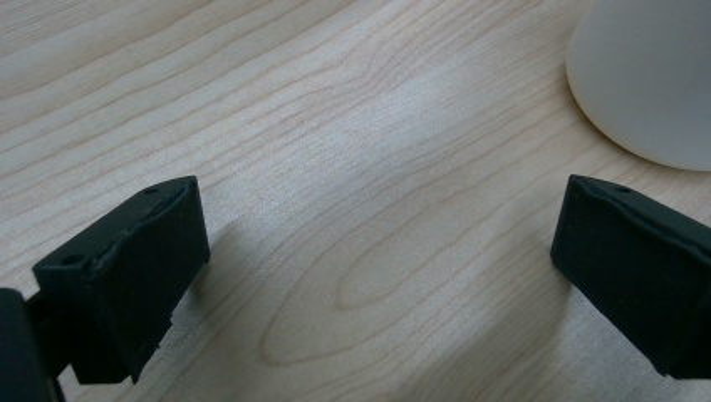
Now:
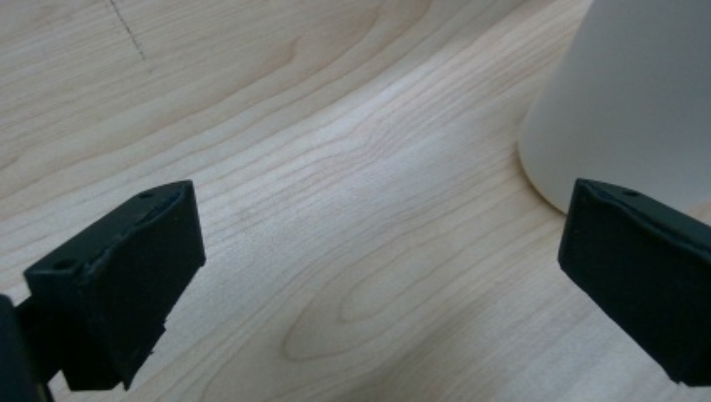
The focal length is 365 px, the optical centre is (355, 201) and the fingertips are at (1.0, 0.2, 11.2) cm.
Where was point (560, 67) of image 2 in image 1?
out of view
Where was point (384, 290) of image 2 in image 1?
[398, 263]
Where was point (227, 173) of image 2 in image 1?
[180, 116]
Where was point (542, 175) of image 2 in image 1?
[598, 108]
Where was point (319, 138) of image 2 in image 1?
[302, 67]
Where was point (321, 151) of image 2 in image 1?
[305, 84]
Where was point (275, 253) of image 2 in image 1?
[248, 219]
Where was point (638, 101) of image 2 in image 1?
out of view
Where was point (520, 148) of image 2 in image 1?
[569, 72]
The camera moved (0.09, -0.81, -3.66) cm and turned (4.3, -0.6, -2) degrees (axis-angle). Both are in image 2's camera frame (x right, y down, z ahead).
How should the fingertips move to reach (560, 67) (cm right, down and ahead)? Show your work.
In image 1: out of view, so can't triangulate
Depth by eye ≈ 12.9 cm
Right of the camera = (x - centre x) · depth / focal length = (560 - 355) · 12.9 / 365 = 7.2 cm
Down from the camera = (y - centre y) · depth / focal length = (67 - 201) · 12.9 / 365 = -4.7 cm
Offset = (right, down, depth) - fingertips = (7.2, -4.7, 12.9) - (1.0, 0.2, 11.2) = (6.2, -4.9, 1.7) cm
Would closing now pinch that exact spot? no
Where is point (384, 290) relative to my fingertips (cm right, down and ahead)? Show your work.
In image 1: (398, 263)
Lens distortion: small
Without the rotation = (398, 263) rotated by (-4.3, 0.6, 2) degrees = (400, 293)
Disparity in x = 400 - 384 = 16 px
Pixels from centre = 400 - 355 = 45 px
Depth = (focal length · move right - pixels from centre · move ahead) / disparity = (365 · 0.09 - 45 · (-3.66)) / 16 = (32.85 - (-164.7)) / 16 = 197.55 / 16 = 12.3 cm
Right of the camera = (x - centre x) · depth / focal length = (384 - 355) · 12.3 / 365 = 1.0 cm
Down from the camera = (y - centre y) · depth / focal length = (290 - 201) · 12.3 / 365 = 3.0 cm
Offset = (right, down, depth) - fingertips = (1.0, 3.0, 12.3) - (1.0, 0.2, 11.2) = (0.0, 2.8, 1.1) cm
Would closing now pinch that exact spot? no
